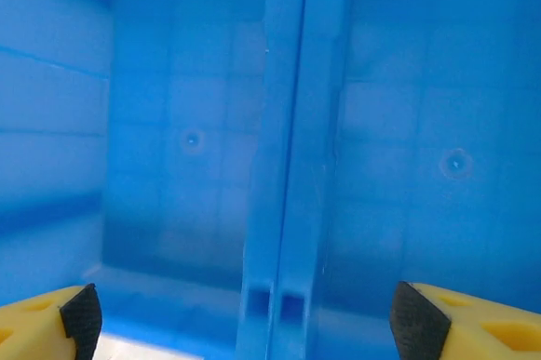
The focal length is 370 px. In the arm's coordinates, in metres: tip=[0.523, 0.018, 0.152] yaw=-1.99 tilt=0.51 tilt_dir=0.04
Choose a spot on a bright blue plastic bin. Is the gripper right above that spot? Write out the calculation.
Bright blue plastic bin: at (241, 136)
Going straight down, the gripper lands at: (260, 278)
Gap right in the picture ~ -0.032 m
Gap up in the picture ~ 0.052 m
Picture right, in the arm's axes = (cos(yaw), sin(yaw)) = (cos(-1.99), sin(-1.99)) = (-0.407, -0.913)
Picture up, in the arm's axes = (-sin(yaw), cos(yaw)) = (0.913, -0.407)
Move = gap right * picture right + gap up * picture up = -0.032 * (-0.407, -0.913) + 0.052 * (0.913, -0.407) = (0.060, 0.008) m
Target = tip + move = (0.523, 0.018) + (0.060, 0.008) = (0.583, 0.026) m
Length of the move = sqrt(0.060**2 + 0.008**2) = 0.061 m
Lined up (within 0.02 m)? 0.061 >= 0.02, so no
